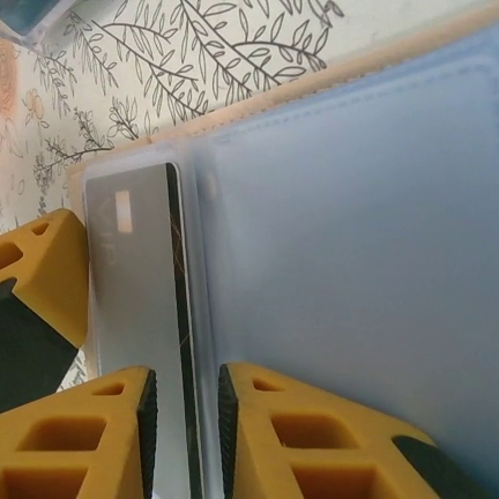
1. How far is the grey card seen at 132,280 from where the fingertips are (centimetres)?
Roughly 4.4cm.
